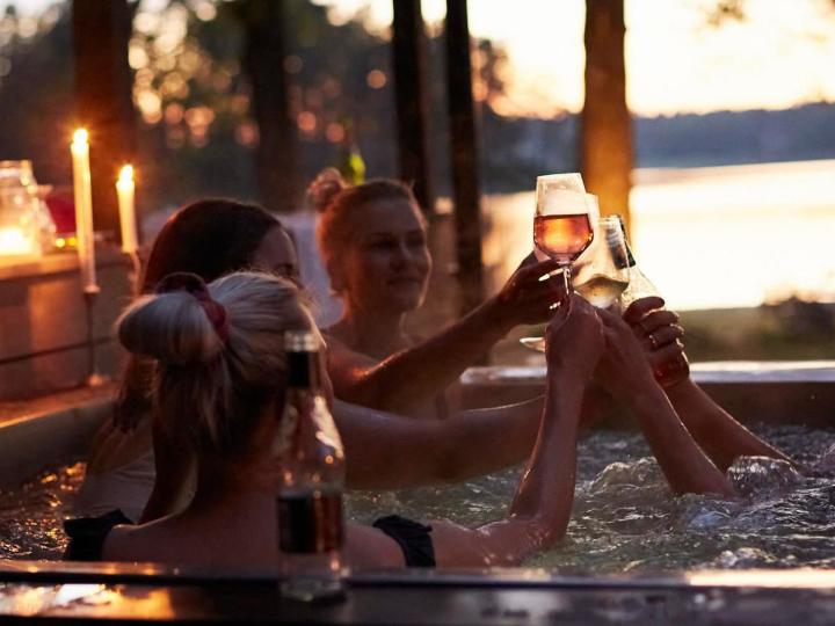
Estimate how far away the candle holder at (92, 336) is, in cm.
488.3
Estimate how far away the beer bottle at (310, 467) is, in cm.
174.0
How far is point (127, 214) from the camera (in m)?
4.844
